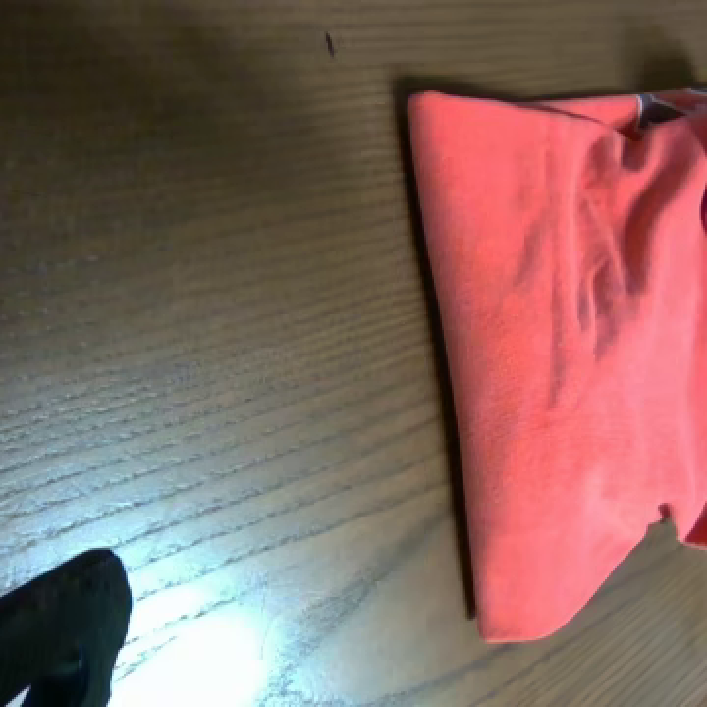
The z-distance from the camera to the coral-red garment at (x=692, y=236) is 23.2 centimetres.
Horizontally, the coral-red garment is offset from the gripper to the right.
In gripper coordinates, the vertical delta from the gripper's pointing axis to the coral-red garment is 0.8 centimetres up.
